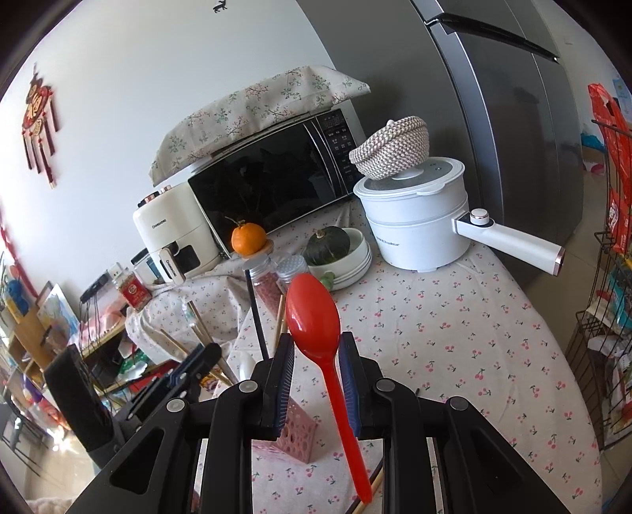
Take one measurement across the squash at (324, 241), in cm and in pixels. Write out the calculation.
Actual span ≈ 7.7 cm
Opposite edges: (320, 229), (332, 262)
Span in the image = √((332 − 320)² + (262 − 229)²) = 35 px
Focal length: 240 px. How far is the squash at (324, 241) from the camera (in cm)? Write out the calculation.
Distance = focal length × actual span ÷ span in the image = 240 × 7.7 ÷ 35 = 52.8 cm
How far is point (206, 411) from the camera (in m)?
0.07
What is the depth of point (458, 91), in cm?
33.6
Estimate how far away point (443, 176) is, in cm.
35.1
